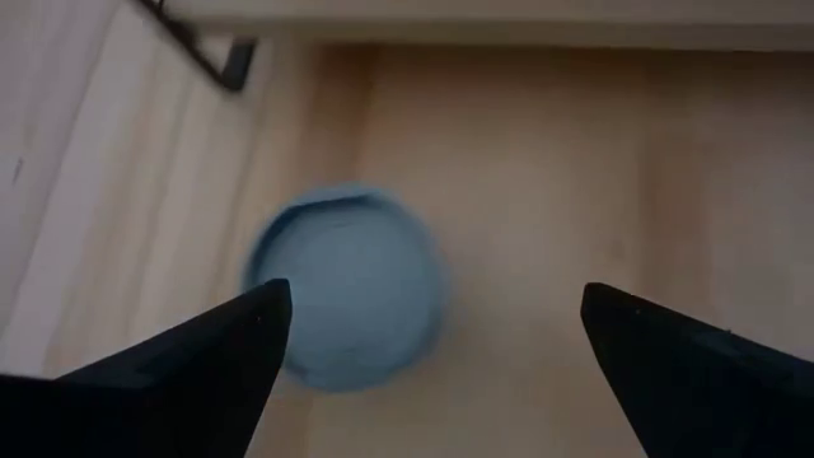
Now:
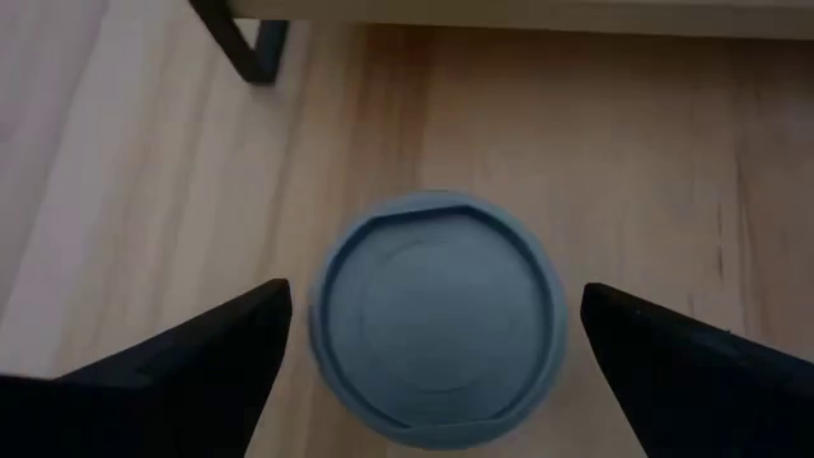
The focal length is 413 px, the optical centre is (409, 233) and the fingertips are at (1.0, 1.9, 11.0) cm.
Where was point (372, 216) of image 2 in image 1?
[291, 206]
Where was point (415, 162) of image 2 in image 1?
[355, 161]
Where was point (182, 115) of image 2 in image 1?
[165, 125]
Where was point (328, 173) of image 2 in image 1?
[281, 172]
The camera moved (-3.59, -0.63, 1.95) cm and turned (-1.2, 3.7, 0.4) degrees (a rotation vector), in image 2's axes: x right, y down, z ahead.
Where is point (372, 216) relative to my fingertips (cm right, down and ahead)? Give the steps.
Same point in image 1: (291, 206)
Lens distortion: small
With the camera's turn undone = (291, 206) rotated by (1.2, -3.7, -0.4) degrees = (261, 198)
Parallax in x = 261 - 372 = -111 px
Pixels from centre = 261 - 409 = -148 px
Depth = (focal length * move right - pixels from centre * move ahead) / parallax = (413 * (-3.59) - (-148) * 1.95) / (-111) = (-1482.67 - (-288.6)) / (-111) = -1194.07 / (-111) = 10.8 cm
Right of the camera = (x - centre x) * depth / focal length = (372 - 409) * 10.8 / 413 = -1.0 cm
Down from the camera = (y - centre y) * depth / focal length = (216 - 233) * 10.8 / 413 = -0.4 cm
From the fingertips = (right, down, depth) - fingertips = (-1.0, -0.4, 10.8) - (1.0, 1.9, 11.0) = (-2.0, -2.3, -0.2) cm
Between the fingers? no
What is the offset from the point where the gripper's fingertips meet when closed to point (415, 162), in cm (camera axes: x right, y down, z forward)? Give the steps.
Same point in image 1: (355, 161)
Lens distortion: small
With the camera's turn undone = (355, 161) rotated by (1.2, -3.7, -0.4) degrees = (327, 152)
Parallax in x = 327 - 415 = -88 px
Pixels from centre = 327 - 409 = -82 px
Depth = (focal length * move right - pixels from centre * move ahead) / parallax = (413 * (-3.59) - (-82) * 1.95) / (-88) = (-1482.67 - (-159.9)) / (-88) = -1322.77 / (-88) = 15.0 cm
Right of the camera = (x - centre x) * depth / focal length = (415 - 409) * 15.0 / 413 = 0.2 cm
Down from the camera = (y - centre y) * depth / focal length = (162 - 233) * 15.0 / 413 = -2.6 cm
From the fingertips = (right, down, depth) - fingertips = (0.2, -2.6, 15.0) - (1.0, 1.9, 11.0) = (-0.8, -4.5, 4.0) cm
Between the fingers? no
